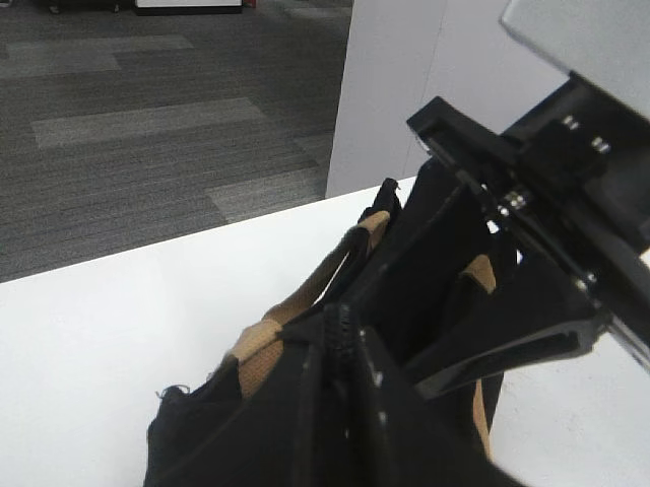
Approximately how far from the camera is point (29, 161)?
2041 millimetres

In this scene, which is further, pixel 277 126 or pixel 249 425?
pixel 277 126

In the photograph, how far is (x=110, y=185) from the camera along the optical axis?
1957 mm

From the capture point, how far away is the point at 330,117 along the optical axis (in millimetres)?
2578

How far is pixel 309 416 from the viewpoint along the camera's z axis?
80mm

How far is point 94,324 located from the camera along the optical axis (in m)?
0.449

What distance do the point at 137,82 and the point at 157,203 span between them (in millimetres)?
1139

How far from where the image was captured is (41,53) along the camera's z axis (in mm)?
2918

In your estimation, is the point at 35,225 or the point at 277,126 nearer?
the point at 35,225

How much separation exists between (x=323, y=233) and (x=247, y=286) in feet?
0.394

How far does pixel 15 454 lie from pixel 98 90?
259.4 cm

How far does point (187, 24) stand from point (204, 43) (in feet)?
1.282

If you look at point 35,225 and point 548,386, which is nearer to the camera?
point 548,386

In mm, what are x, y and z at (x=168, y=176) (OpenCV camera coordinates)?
(-650, -216, 2039)

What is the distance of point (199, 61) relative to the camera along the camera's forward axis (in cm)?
302.2

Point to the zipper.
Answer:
(339, 335)

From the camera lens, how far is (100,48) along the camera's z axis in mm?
3038

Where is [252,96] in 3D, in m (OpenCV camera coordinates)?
(-0.404, -0.712, 2.689)
